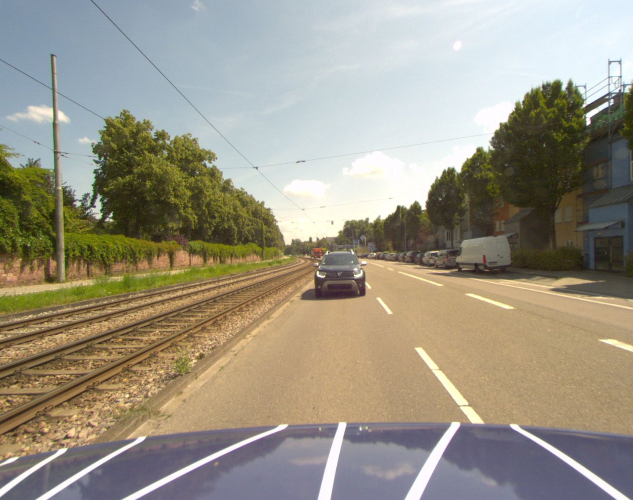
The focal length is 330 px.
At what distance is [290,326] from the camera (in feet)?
25.4

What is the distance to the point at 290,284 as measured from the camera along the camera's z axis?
62.1ft

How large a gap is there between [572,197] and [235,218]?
4971 cm

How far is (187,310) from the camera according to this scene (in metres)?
10.3

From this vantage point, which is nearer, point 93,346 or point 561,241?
point 93,346

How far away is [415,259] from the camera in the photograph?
1791 inches

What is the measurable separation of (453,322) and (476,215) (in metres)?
30.4

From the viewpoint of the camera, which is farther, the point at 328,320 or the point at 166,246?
the point at 166,246

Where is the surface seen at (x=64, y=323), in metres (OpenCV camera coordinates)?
(-6.81, 2.02, 9.72)

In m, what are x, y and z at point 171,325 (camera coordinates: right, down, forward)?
(-3.59, 1.92, 8.73)

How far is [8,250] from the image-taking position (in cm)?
1580

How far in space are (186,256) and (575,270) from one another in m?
33.1

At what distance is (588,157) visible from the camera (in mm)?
21325

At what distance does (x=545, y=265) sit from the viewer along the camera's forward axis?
2187 cm

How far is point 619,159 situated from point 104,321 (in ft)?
87.8

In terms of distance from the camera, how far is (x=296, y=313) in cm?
933

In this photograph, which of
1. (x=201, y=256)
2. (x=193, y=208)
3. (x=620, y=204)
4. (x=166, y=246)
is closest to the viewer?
(x=620, y=204)

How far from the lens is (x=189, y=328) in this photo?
8382mm

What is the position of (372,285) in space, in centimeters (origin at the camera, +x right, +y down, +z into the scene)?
(286, 175, 1649)

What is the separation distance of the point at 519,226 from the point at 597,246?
9115 millimetres

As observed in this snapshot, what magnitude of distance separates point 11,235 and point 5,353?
40.9 ft

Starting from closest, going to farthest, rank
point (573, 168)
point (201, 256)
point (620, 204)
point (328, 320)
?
point (328, 320)
point (620, 204)
point (573, 168)
point (201, 256)
